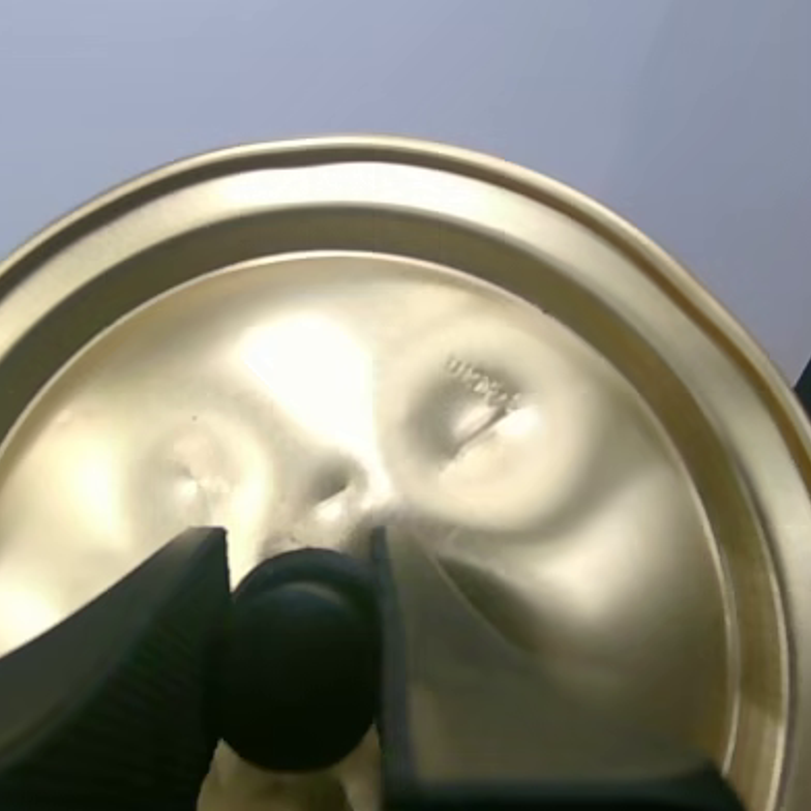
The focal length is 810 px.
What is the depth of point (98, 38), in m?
0.369
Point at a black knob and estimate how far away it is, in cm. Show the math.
Location: (294, 658)
Opposite edges: (297, 551), (297, 770)
Size in pixels = 770 - 551 = 219 px
Physical size ≈ 2.9 cm
Distance = focal length * physical size / size in pixels = 810 * 2.9 / 219 = 10.7 cm
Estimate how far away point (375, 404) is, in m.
0.142
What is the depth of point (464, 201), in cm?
13.9
